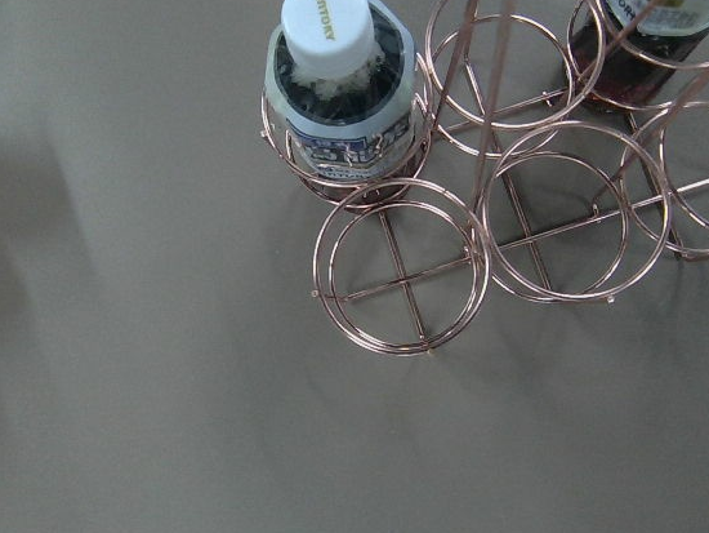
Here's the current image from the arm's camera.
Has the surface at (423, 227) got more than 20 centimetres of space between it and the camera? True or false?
true

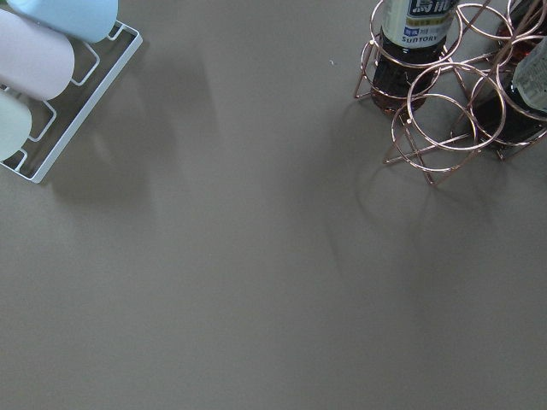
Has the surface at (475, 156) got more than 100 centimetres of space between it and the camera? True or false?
false

